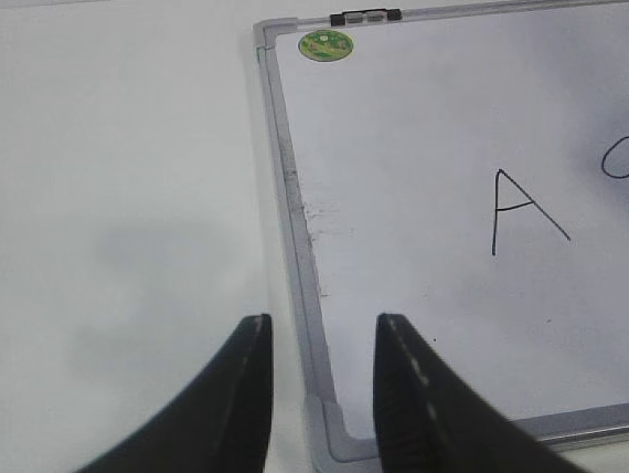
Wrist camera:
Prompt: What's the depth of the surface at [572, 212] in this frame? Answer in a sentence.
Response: It's roughly 40.3 cm from the lens.

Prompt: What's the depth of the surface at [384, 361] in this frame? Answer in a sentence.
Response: It's roughly 10.5 cm from the lens.

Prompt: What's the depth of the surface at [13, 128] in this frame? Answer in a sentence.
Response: It's roughly 46.7 cm from the lens.

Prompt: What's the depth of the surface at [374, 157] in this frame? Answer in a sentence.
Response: It's roughly 44.0 cm from the lens.

